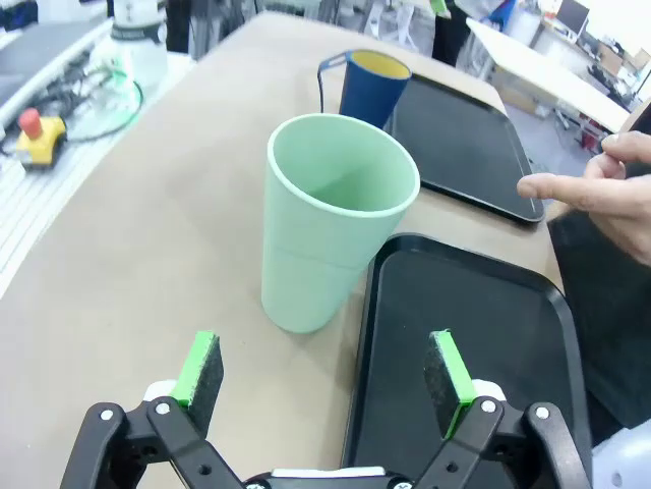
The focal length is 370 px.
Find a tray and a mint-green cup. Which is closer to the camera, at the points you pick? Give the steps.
Tray: at (507, 318), depth: about 36.1 cm
Mint-green cup: at (342, 180), depth: about 25.9 cm
Depths: 25.9 < 36.1
Answer: mint-green cup
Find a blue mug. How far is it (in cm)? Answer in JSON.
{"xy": [376, 78], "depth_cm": 37.9}
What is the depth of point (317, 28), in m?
0.747
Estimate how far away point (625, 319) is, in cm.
33.6
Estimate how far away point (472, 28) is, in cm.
127.4
